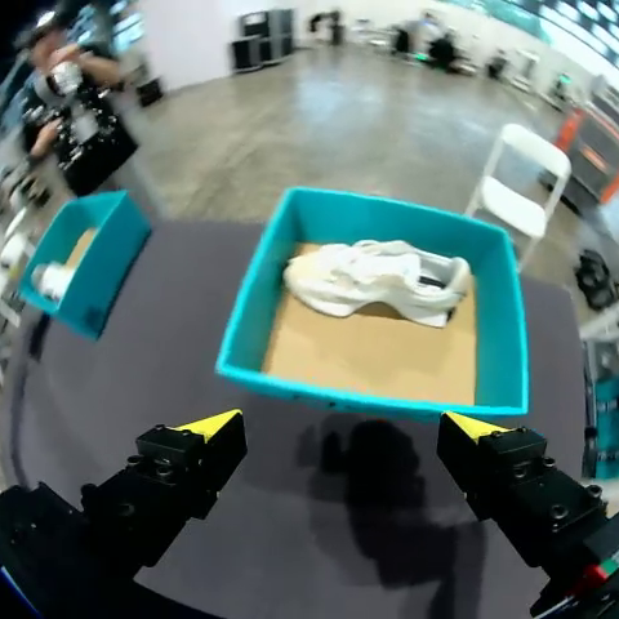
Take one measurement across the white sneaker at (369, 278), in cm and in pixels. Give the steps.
Real span ≈ 28.0 cm
Edge pixels: (285, 270), (468, 289)
Apparent span = √((468 - 285)² + (289 - 270)²) = 184 px
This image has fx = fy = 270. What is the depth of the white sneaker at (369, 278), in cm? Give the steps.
Depth = focal length · real span / apparent span = 270 · 28.0 / 184 = 41.1 cm
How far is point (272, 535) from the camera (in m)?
0.305
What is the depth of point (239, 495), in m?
0.330
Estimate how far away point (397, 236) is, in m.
0.457
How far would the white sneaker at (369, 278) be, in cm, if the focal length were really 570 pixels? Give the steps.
Depth = focal length · real span / apparent span = 570 · 28.0 / 184 = 86.7 cm
